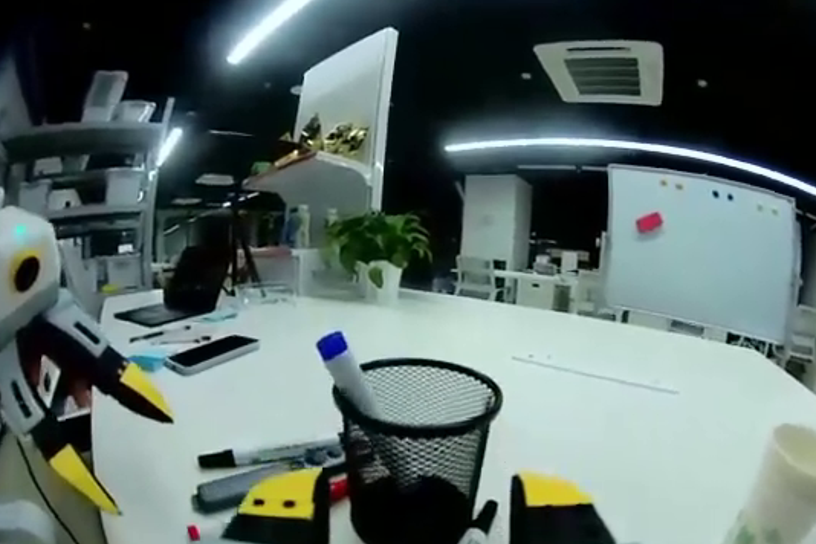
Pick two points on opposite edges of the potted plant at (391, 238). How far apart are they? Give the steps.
True size ≈ 29.7 cm
Edges: (349, 272), (418, 217)
Size in the image = √((418 - 349)² + (272 - 217)²) = 88 px
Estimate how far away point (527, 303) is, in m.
3.106
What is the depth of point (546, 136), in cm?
335.4
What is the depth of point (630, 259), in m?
1.052
